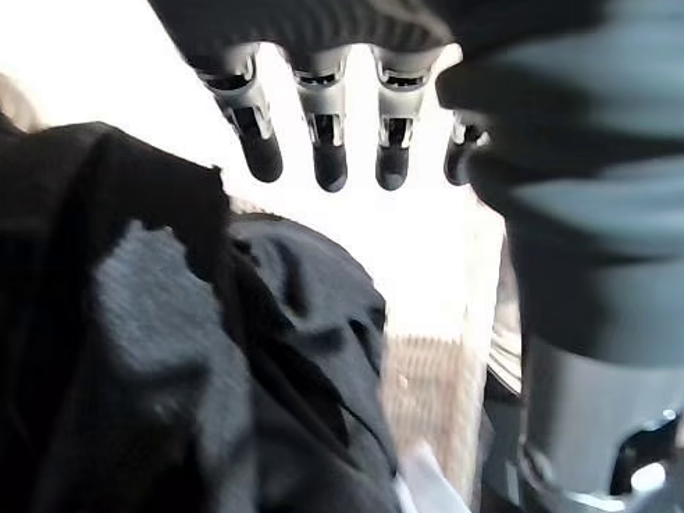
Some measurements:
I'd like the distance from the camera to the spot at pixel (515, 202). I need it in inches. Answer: Roughly 2.5 in from the viewpoint.
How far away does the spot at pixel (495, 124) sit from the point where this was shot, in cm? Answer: Approximately 6.3 cm.
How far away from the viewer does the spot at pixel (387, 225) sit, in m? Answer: I'd estimate 0.307 m.
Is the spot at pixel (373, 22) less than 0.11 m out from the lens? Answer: Yes
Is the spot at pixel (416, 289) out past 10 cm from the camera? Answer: Yes
